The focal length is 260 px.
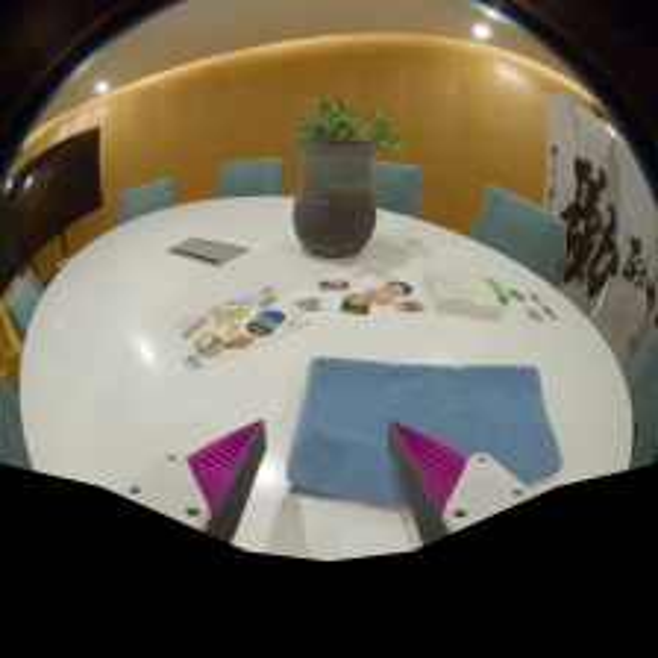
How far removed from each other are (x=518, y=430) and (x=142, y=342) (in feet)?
1.919

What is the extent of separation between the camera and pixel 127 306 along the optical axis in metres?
0.448

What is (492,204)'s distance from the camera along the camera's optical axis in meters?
0.982

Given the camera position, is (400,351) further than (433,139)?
No

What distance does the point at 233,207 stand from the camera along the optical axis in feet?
3.657

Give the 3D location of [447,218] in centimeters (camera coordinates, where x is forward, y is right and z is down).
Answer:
(218.9, 117.3, -108.2)

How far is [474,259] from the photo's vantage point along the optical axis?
0.663 metres

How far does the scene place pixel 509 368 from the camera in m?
0.295

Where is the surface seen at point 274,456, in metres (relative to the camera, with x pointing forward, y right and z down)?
(0.239, -0.057, 0.134)

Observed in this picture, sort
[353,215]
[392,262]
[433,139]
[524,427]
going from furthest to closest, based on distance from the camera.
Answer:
1. [433,139]
2. [392,262]
3. [353,215]
4. [524,427]

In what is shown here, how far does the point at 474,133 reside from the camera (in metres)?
1.521

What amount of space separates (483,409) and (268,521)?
0.885ft

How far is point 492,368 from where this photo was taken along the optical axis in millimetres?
302

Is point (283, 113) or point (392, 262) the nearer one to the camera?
point (392, 262)

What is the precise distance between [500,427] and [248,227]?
89.2 centimetres

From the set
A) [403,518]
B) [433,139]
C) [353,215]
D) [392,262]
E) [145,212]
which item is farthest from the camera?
[433,139]

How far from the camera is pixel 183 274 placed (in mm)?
553

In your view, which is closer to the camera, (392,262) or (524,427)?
(524,427)

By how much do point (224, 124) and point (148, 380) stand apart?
3247 mm

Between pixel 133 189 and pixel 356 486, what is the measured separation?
6.850ft

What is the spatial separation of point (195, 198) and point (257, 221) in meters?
2.628

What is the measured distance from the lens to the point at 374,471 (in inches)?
7.89

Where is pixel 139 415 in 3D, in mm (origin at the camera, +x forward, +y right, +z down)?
(255, -252, 116)
